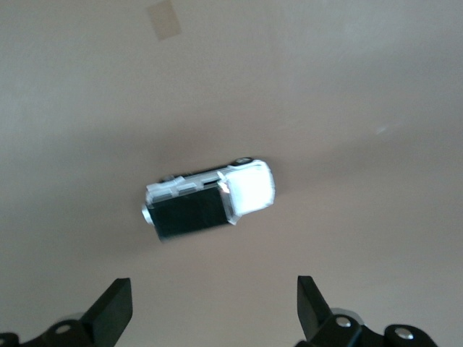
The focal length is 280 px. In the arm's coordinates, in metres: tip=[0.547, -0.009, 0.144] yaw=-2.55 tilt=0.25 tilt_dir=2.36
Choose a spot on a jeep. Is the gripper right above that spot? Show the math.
Jeep: pixel (210, 203)
Going straight down, the gripper lands at: (216, 205)
Error right in the image ≈ -0.006 m
Error up in the image ≈ 0.003 m
Image right, in the arm's axes = (cos(yaw), sin(yaw)) = (cos(-2.55), sin(-2.55)) = (-0.830, -0.558)
Image up, in the arm's axes = (-sin(yaw), cos(yaw)) = (0.558, -0.830)
Move = error right × image right + error up × image up = -0.006 × (-0.830, -0.558) + 0.003 × (0.558, -0.830) = (0.007, 0.001) m
Goal = tip + move = (0.547, -0.009) + (0.007, 0.001) = (0.554, -0.008) m
Length of the move = √(0.007² + 0.001²) = 0.007 m
Lined up (within 0.02 m)? 0.007 < 0.02, so yes
